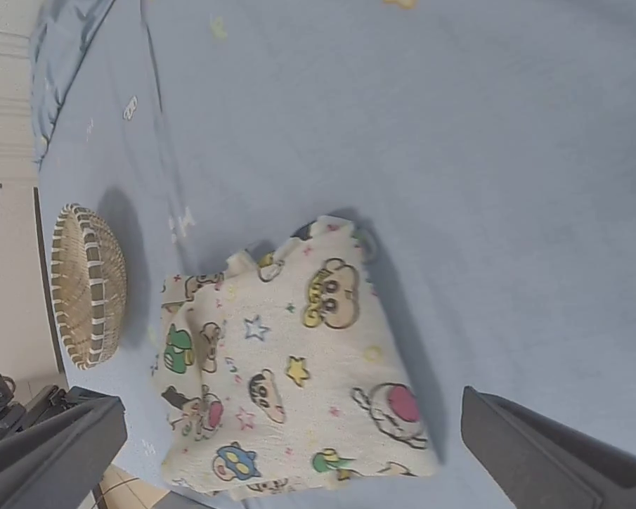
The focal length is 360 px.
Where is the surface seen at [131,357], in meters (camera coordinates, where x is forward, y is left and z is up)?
(0.556, 0.308, -0.178)

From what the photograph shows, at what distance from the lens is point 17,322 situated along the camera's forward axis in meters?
2.136

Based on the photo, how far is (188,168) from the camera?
0.403 metres

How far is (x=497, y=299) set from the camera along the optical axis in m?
0.209

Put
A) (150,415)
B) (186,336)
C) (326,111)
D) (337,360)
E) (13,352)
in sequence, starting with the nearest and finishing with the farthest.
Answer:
1. (337,360)
2. (326,111)
3. (186,336)
4. (150,415)
5. (13,352)

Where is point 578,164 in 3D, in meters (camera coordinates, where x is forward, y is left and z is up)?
(0.173, -0.144, 0.046)

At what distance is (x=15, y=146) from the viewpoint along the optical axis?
1.541 m

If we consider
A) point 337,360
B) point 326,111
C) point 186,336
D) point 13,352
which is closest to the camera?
point 337,360

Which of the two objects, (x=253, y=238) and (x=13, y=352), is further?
(x=13, y=352)

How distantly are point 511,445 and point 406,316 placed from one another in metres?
0.174

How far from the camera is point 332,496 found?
0.302 metres

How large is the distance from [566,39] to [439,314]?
18.3 centimetres

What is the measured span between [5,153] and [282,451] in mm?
2228

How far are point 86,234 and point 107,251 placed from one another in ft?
0.130

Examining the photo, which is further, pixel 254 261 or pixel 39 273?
pixel 39 273

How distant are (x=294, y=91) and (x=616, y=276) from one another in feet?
0.881

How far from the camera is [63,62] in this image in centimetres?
68.3

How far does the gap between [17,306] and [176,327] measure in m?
2.717

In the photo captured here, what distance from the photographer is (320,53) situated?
10.74 inches

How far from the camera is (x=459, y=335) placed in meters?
0.226

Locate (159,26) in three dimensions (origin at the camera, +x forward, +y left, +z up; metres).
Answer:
(0.436, 0.226, 0.328)

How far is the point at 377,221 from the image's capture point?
0.257m

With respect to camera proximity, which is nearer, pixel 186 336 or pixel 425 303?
pixel 425 303
